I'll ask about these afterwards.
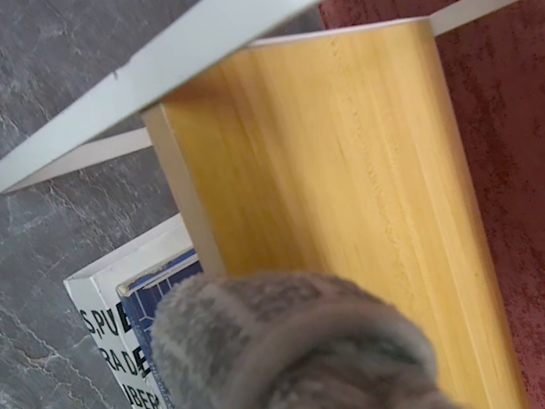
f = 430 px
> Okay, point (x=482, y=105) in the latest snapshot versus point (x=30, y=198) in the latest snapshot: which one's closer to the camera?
point (x=30, y=198) in the latest snapshot
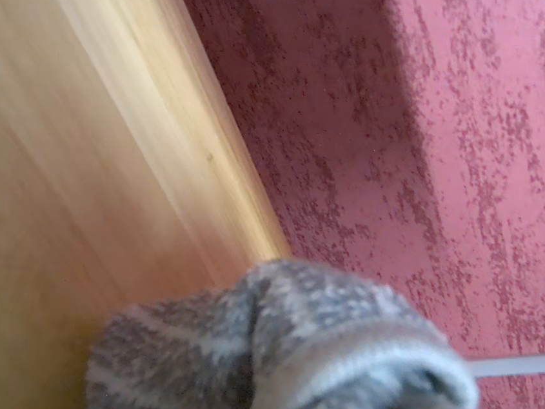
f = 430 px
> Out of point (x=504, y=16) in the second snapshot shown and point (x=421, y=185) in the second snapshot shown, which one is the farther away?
point (x=421, y=185) in the second snapshot shown
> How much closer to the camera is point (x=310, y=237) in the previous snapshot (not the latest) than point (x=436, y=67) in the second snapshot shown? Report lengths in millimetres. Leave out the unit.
157
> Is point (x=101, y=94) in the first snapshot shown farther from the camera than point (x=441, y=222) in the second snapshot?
no
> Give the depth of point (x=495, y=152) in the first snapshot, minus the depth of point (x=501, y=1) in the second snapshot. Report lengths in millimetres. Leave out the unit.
151
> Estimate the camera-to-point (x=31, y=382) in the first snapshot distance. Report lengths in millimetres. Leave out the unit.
231
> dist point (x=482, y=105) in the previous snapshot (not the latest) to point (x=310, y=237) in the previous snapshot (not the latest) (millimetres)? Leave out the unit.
350
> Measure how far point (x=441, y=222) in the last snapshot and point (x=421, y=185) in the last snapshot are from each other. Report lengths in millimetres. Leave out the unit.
39
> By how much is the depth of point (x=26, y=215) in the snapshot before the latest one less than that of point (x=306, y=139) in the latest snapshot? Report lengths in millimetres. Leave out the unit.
124
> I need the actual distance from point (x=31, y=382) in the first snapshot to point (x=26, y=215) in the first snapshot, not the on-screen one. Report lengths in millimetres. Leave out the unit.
84
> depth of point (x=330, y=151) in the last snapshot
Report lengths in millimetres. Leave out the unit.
369
